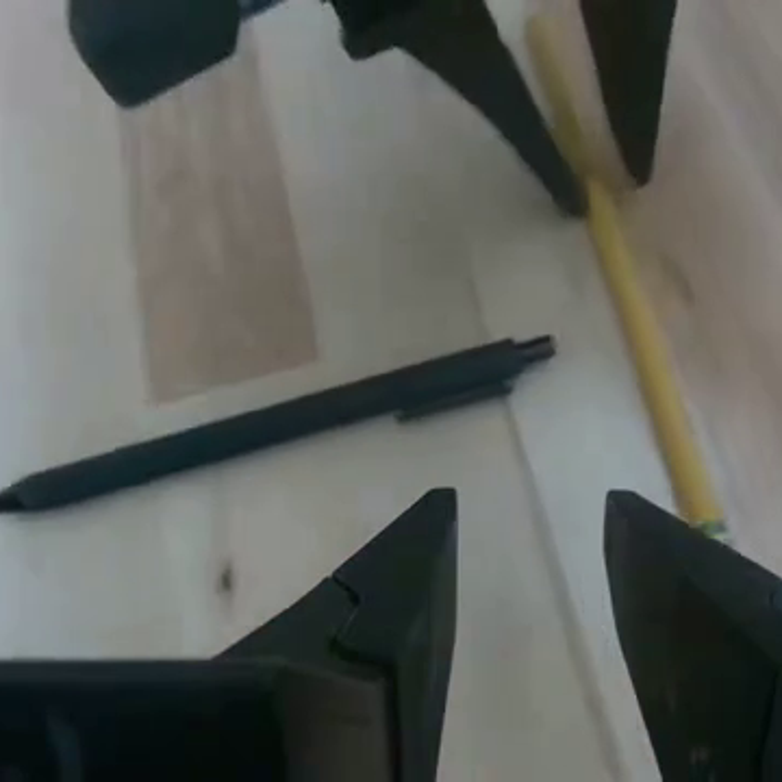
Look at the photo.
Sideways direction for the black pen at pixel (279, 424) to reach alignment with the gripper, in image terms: right.
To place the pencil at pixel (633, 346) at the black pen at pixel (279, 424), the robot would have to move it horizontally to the left in the image.
